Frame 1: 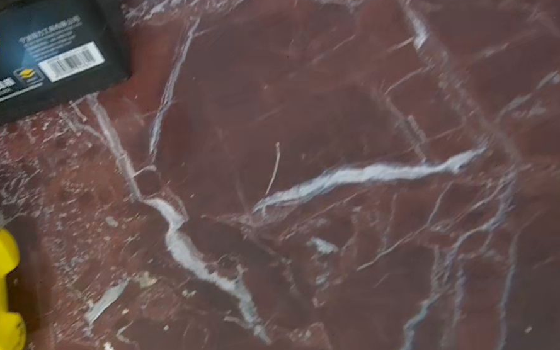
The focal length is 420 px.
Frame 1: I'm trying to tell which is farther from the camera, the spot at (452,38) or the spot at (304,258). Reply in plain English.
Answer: Of the two, the spot at (452,38) and the spot at (304,258), the farther is the spot at (452,38).
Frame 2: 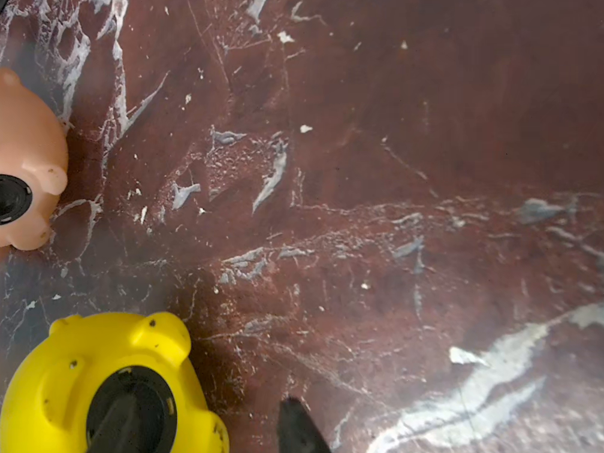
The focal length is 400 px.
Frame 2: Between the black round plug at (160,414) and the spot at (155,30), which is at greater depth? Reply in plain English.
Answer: Of the black round plug at (160,414) and the spot at (155,30), the one sitting further away is the spot at (155,30).
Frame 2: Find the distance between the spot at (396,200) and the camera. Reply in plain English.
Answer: The spot at (396,200) appears at a camera distance of 17.2 cm.
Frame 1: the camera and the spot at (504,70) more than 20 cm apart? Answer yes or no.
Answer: Yes
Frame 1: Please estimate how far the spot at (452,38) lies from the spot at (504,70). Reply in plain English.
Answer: The segment joining the spot at (452,38) and the spot at (504,70) has a length of 3.6 cm.
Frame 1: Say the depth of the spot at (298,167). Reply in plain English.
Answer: The spot at (298,167) appears at a camera distance of 27.6 cm.
